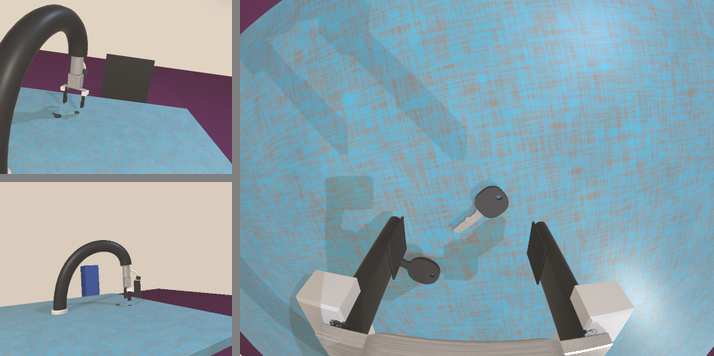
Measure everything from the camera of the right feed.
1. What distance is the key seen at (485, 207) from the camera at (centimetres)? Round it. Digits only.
17
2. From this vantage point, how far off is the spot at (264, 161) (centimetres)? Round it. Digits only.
16
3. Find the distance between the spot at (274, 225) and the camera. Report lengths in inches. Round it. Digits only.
7
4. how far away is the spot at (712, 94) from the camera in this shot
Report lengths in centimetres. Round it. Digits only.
14
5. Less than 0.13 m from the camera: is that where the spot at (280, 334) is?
no
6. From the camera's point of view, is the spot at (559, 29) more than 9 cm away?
yes
